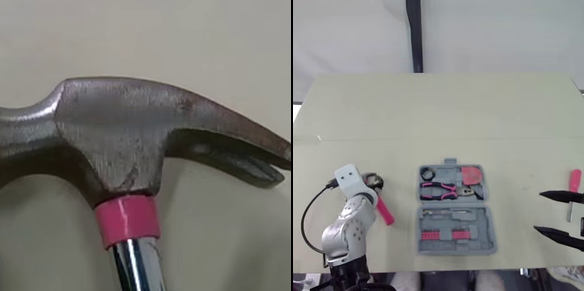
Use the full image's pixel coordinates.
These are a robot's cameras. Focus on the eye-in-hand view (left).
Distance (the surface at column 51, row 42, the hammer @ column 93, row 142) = 36 mm
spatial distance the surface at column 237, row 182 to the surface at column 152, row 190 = 29 mm
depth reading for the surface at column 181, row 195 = 116 mm
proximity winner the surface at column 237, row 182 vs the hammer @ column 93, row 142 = the hammer @ column 93, row 142
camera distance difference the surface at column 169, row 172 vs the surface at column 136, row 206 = 20 mm
